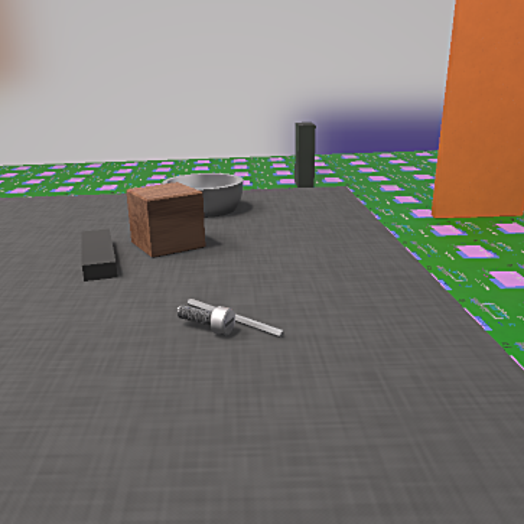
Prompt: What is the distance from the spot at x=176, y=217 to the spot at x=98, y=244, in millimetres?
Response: approximately 64 millimetres

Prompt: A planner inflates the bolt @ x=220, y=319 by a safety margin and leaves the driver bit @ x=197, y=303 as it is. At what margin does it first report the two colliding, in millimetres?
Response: approximately 7 millimetres

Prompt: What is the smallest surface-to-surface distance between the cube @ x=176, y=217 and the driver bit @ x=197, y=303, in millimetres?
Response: approximately 94 millimetres

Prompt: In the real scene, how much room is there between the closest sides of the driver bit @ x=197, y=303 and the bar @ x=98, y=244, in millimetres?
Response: approximately 75 millimetres

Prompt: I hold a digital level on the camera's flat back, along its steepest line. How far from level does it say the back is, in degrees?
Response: approximately 70 deg

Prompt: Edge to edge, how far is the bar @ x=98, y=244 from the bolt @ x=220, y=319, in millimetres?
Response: approximately 91 millimetres

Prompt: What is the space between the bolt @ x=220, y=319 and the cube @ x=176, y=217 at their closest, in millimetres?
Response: approximately 117 millimetres

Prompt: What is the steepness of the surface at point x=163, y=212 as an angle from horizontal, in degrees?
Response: approximately 90 deg

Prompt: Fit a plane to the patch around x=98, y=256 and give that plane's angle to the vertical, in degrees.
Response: approximately 89 deg

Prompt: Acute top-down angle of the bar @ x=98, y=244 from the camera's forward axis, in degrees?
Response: approximately 18 deg

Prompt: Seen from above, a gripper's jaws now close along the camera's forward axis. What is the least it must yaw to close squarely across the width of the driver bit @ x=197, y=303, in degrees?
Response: approximately 38 deg

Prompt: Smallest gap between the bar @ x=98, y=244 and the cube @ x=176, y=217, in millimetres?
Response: approximately 17 millimetres

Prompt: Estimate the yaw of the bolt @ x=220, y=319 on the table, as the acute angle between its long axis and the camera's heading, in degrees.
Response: approximately 64 deg

